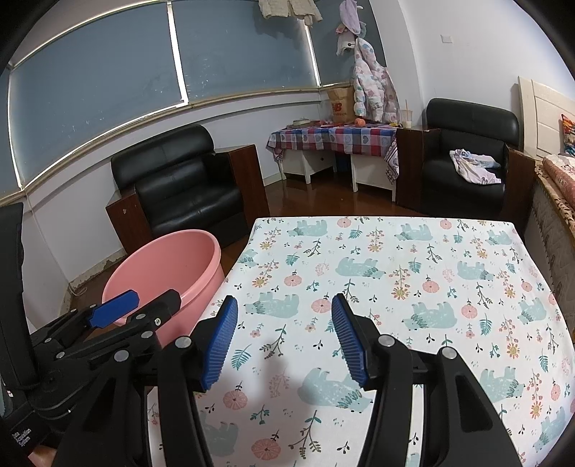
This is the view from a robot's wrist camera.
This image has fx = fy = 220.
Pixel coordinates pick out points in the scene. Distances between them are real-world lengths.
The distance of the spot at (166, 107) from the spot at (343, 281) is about 1.85 m.
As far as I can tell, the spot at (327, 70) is 1.92 m from the camera.
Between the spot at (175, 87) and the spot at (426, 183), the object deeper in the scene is the spot at (175, 87).
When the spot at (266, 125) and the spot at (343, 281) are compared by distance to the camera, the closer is the spot at (343, 281).
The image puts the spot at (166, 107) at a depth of 1.32 m.
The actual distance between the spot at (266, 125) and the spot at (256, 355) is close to 2.18 m.
